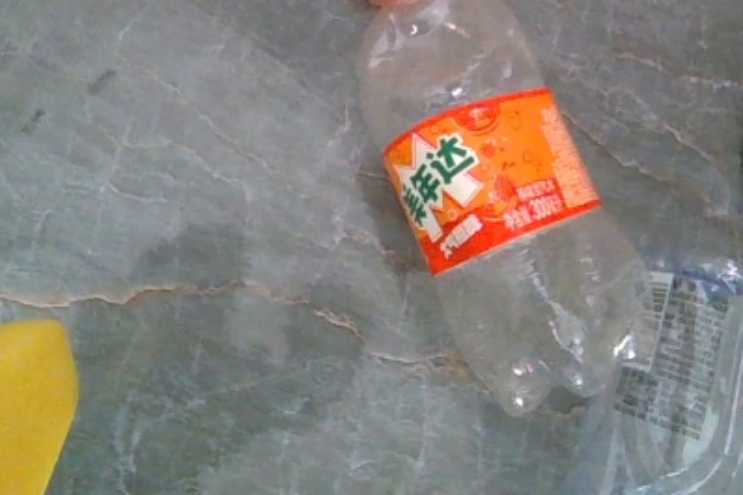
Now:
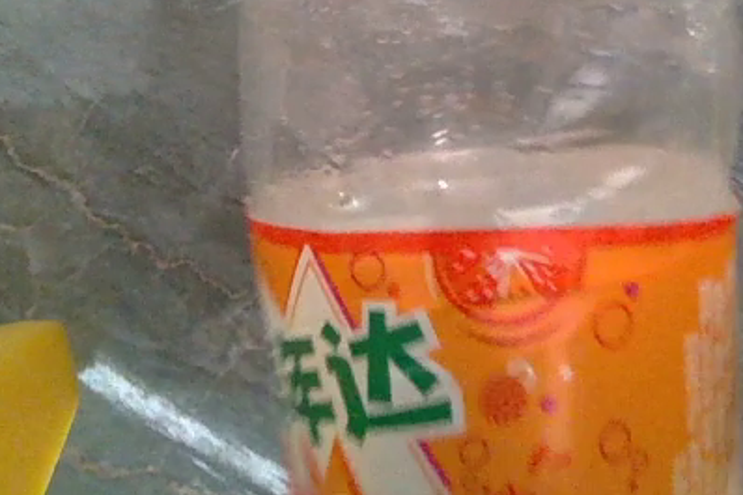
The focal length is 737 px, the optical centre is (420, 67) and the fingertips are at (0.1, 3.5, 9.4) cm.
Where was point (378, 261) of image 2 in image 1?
[437, 124]
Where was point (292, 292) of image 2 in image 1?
[412, 154]
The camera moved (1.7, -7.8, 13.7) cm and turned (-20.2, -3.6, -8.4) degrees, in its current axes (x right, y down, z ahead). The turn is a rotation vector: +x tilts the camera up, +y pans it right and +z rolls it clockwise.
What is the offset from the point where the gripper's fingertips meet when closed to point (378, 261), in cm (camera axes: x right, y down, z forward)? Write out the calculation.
Same point in image 1: (437, 124)
Lens distortion: small
With the camera's turn undone = (437, 124) rotated by (20.2, 3.6, 8.4) degrees = (496, -135)
Shift in y = -135 - 261 = -396 px
Pixels from centre = -135 - 67 = -202 px
Depth = (focal length * move down - pixels from centre * move ahead) / shift = (737 * (-7.8) - (-202) * 13.7) / (-396) = (-5748.6 - (-2767.4)) / (-396) = -2981.2 / (-396) = 7.5 cm
Right of the camera = (x - centre x) * depth / focal length = (378 - 420) * 7.5 / 737 = -0.4 cm
Down from the camera = (y - centre y) * depth / focal length = (261 - 67) * 7.5 / 737 = 2.0 cm
From the fingertips = (right, down, depth) - fingertips = (-0.4, 2.0, 7.5) - (0.1, 3.5, 9.4) = (-0.5, -1.5, -1.9) cm
Between the fingers? no
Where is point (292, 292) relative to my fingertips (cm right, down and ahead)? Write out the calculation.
Same point in image 1: (412, 154)
Lens distortion: small
With the camera's turn undone = (412, 154) rotated by (20.2, 3.6, 8.4) degrees = (466, -107)
Shift in y = -107 - 292 = -399 px
Pixels from centre = -107 - 67 = -174 px
Depth = (focal length * move down - pixels from centre * move ahead) / shift = (737 * (-7.8) - (-174) * 13.7) / (-399) = (-5748.6 - (-2383.8)) / (-399) = -3364.8 / (-399) = 8.4 cm
Right of the camera = (x - centre x) * depth / focal length = (292 - 420) * 8.4 / 737 = -1.5 cm
Down from the camera = (y - centre y) * depth / focal length = (292 - 67) * 8.4 / 737 = 2.6 cm
From the fingertips = (right, down, depth) - fingertips = (-1.5, 2.6, 8.4) - (0.1, 3.5, 9.4) = (-1.6, -0.9, -1.0) cm
Between the fingers? maybe
